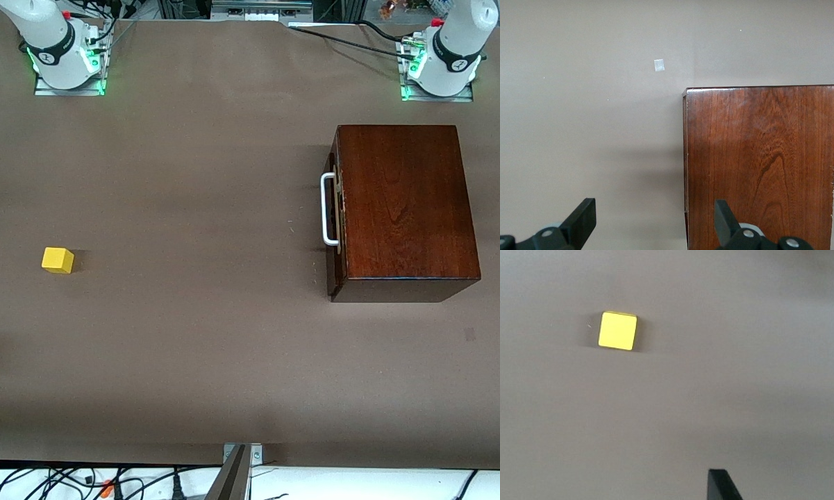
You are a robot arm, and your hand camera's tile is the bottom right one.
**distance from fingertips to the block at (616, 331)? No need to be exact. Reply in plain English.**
From the fingertips, the distance to the block at (616, 331) comes to 15 inches.

